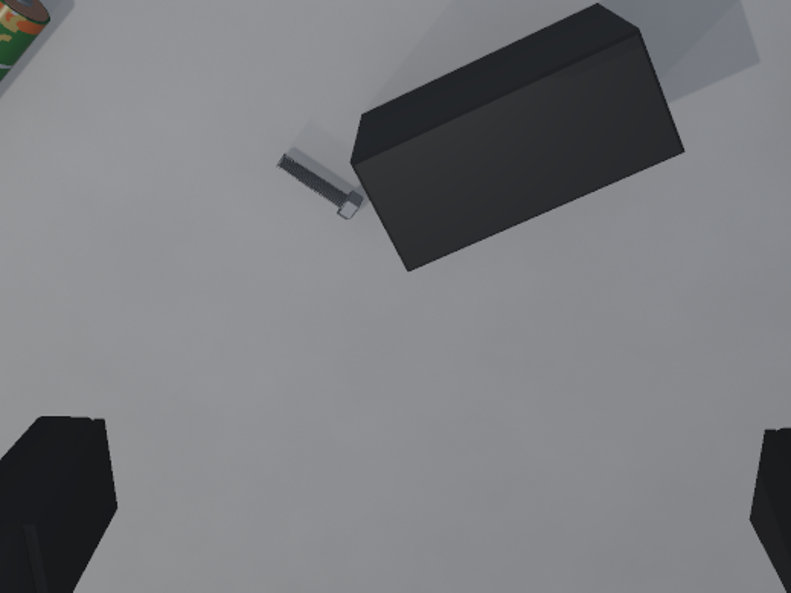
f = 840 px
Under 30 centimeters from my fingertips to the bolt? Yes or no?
Yes.
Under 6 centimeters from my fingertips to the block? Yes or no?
No.
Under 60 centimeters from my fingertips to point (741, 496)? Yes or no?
Yes.
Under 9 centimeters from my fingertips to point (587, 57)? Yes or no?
No.
